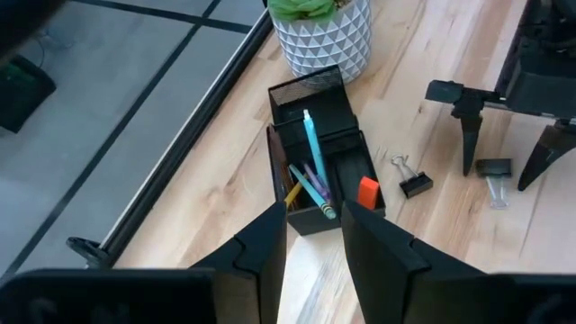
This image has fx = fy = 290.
- The black binder clip at <494, 168> stays put; if you carried the black organizer at <358, 160> there, would you move it right or left across the image?
= right
- Is it true that advancing the gripper 40 centimeters would make its fingertips undershoot the black binder clip at <494, 168>? True or false?
= false
